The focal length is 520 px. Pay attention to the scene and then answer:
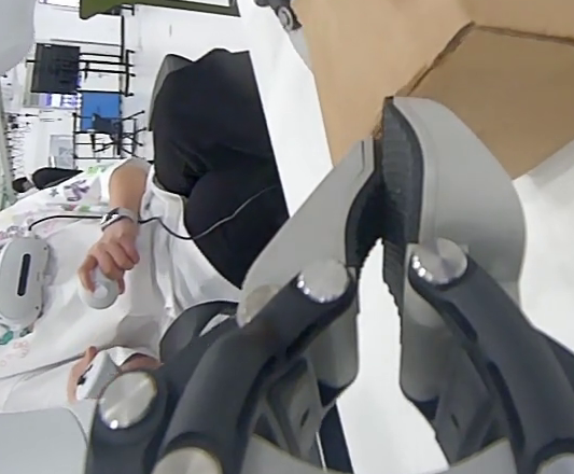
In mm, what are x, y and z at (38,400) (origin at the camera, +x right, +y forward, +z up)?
(-407, 1014, -266)

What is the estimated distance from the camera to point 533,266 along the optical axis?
193 millimetres

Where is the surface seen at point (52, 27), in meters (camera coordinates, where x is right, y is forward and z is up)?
(-2.498, 5.721, 2.218)

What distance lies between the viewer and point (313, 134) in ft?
1.35

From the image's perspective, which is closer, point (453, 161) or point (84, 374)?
point (453, 161)

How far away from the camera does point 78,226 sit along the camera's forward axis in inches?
40.53

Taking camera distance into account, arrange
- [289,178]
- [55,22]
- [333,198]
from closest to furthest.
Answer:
[333,198], [289,178], [55,22]

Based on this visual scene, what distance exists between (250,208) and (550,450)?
0.79 m

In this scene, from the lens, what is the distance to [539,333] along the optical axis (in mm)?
75

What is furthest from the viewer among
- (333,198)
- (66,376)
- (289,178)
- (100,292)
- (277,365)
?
(66,376)

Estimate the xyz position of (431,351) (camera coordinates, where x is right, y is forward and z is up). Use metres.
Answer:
(0.025, 0.091, -0.020)

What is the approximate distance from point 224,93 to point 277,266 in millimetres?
674

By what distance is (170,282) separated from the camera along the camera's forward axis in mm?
981

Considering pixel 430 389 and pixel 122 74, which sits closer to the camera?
pixel 430 389

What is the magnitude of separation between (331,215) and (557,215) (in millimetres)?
114

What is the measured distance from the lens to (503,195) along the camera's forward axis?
0.303ft

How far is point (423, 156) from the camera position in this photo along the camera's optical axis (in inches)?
3.84

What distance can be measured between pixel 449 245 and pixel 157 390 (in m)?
0.05

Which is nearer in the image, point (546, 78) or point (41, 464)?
point (546, 78)

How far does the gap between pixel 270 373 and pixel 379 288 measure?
0.828 feet

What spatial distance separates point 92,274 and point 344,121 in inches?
30.93

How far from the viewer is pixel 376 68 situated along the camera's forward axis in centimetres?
13.1

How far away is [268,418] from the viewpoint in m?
0.08
